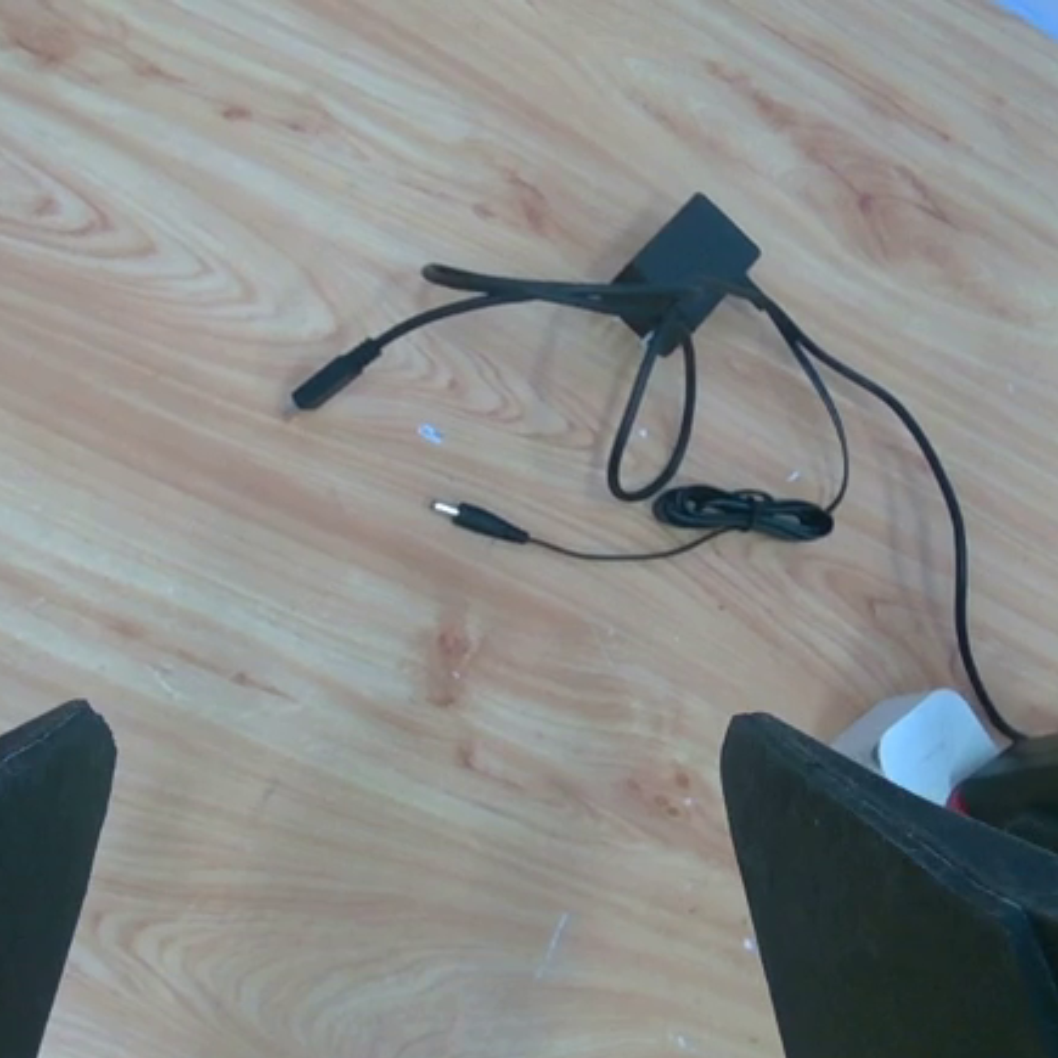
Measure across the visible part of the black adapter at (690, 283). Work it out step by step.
True size: about 3.4 cm
Edge pixels: (648, 241), (715, 308)
Size in pixels = sqrt((715 - 648)^2 + (308 - 241)^2) = 95 px
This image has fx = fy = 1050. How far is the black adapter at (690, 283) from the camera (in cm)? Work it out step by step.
Depth = focal length * true size / size in pixels = 1050 * 3.4 / 95 = 37.6 cm
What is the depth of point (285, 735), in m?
0.327
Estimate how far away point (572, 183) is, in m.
0.409
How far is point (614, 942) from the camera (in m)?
0.340
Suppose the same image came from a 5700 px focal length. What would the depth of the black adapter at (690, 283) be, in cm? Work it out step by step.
Depth = focal length * true size / size in pixels = 5700 * 3.4 / 95 = 204.0 cm
